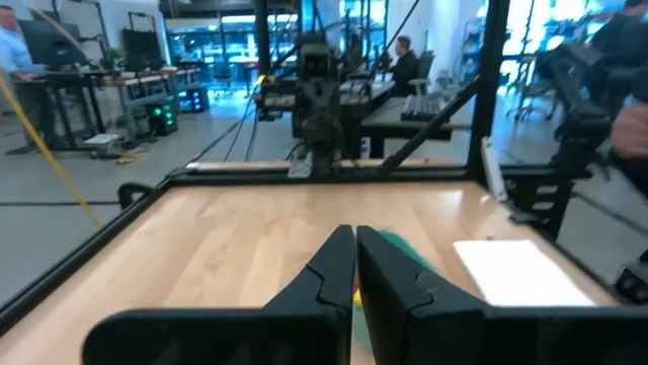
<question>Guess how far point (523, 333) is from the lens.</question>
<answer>3.6 centimeters.</answer>
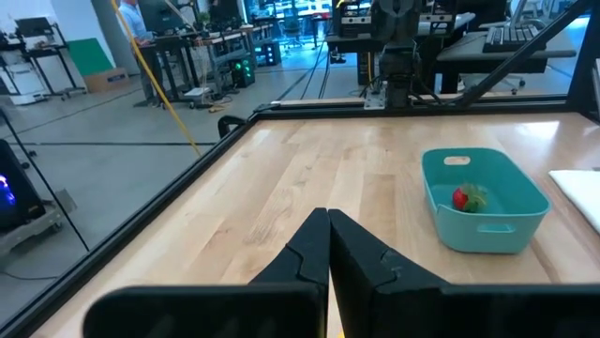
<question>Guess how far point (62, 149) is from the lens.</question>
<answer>342.0 centimeters.</answer>
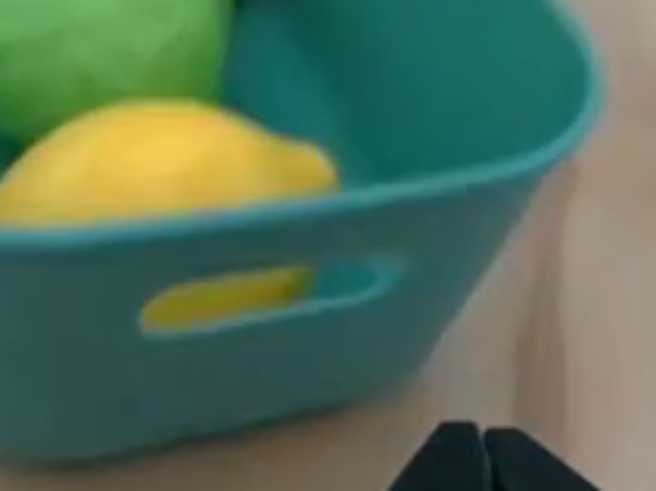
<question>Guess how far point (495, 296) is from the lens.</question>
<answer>18.7 centimeters.</answer>
